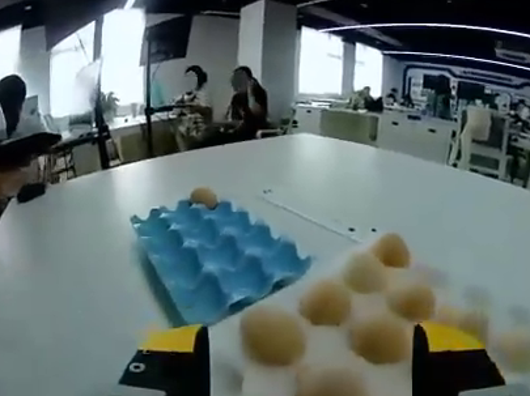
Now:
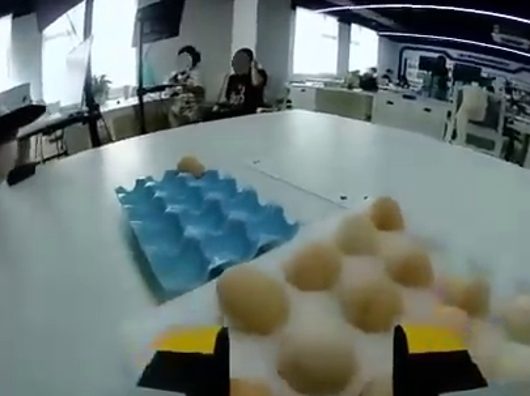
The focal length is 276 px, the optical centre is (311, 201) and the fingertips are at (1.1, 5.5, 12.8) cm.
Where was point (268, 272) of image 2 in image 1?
[284, 308]
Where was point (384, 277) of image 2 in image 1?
[390, 312]
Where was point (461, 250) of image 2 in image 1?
[462, 281]
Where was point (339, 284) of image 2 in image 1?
[349, 318]
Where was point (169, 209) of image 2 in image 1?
[186, 244]
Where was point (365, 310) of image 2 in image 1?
[373, 343]
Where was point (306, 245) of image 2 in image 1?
[319, 281]
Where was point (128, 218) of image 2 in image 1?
[146, 251]
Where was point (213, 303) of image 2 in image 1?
[237, 339]
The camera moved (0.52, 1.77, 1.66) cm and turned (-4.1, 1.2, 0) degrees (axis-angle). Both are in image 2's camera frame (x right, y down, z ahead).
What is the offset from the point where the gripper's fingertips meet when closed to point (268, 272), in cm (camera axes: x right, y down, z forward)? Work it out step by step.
Match in image 1: (284, 308)
Lens distortion: too large to triangulate
Depth ≈ 18.5 cm
Right of the camera ≈ -3.0 cm
Down from the camera ≈ 4.9 cm
Offset = (right, down, depth) − fingertips = (-3.0, 4.9, 18.5) − (1.1, 5.5, 12.8) = (-4.1, -0.6, 5.7) cm
Between the fingers? no
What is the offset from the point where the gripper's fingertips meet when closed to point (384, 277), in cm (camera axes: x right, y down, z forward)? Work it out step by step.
Match in image 1: (390, 312)
Lens distortion: too large to triangulate
Depth ≈ 17.3 cm
Right of the camera ≈ 4.8 cm
Down from the camera ≈ 5.0 cm
Offset = (right, down, depth) − fingertips = (4.8, 5.0, 17.3) − (1.1, 5.5, 12.8) = (3.7, -0.5, 4.5) cm
Between the fingers? no
